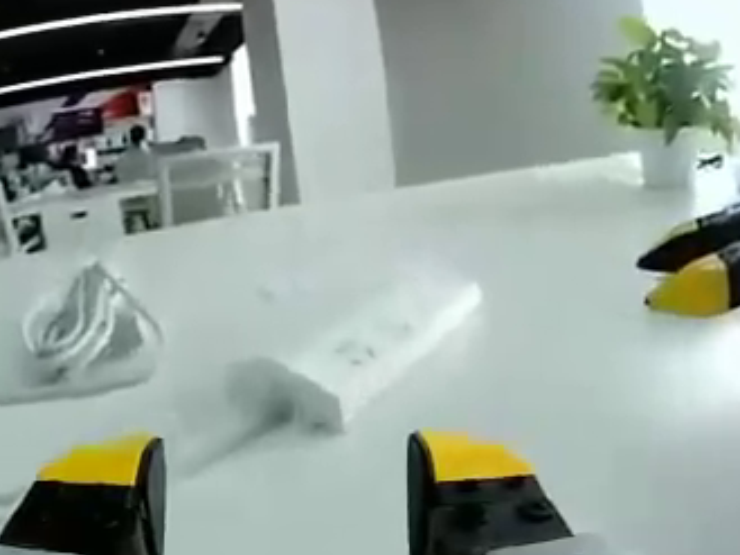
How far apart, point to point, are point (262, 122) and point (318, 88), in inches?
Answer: 19.2 in.
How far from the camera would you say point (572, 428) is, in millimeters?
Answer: 243 mm.
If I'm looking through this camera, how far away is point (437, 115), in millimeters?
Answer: 3564 mm.
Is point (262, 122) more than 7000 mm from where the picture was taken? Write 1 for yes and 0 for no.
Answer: 0
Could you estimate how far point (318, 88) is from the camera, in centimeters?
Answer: 271.0 cm.
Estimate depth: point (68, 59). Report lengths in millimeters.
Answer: 3991 mm.
